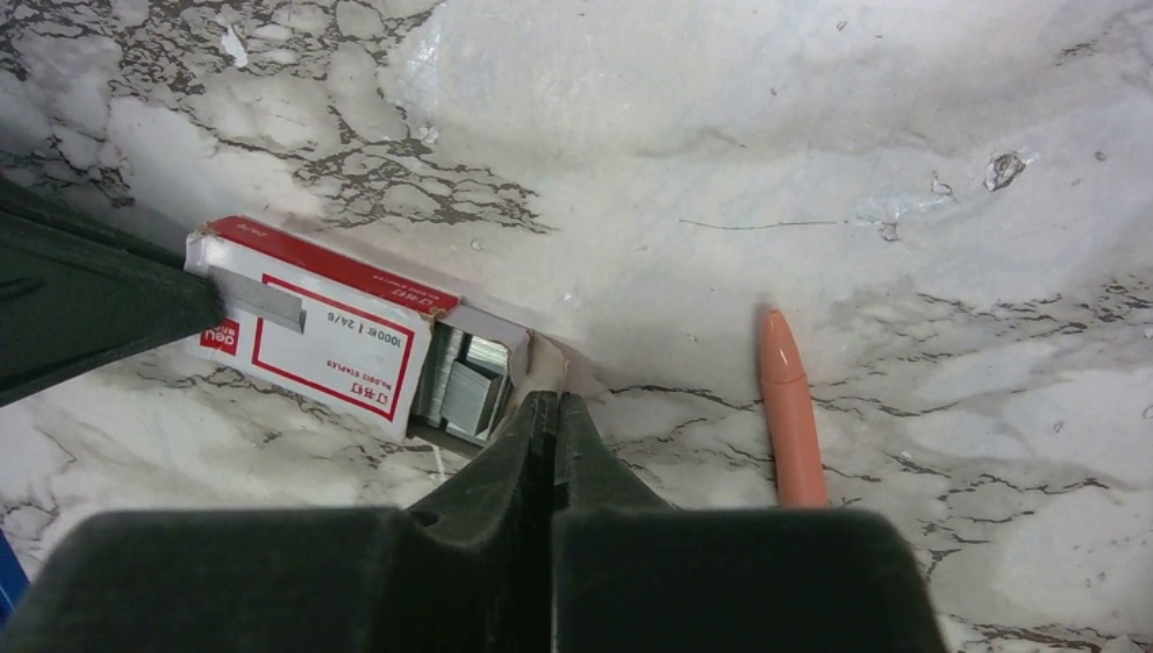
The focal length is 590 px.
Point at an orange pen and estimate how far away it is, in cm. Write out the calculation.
Location: (802, 493)
Edge pixels: (766, 413), (812, 406)
Apparent size = sqrt((812 - 766)**2 + (413 - 406)**2) = 47 px
Real size ~ 1.1 cm
Distance from the camera = focal length * real size / apparent size = 590 * 1.1 / 47 = 13.8 cm
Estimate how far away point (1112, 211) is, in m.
0.125
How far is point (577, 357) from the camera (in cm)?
15.8
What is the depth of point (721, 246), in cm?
14.2
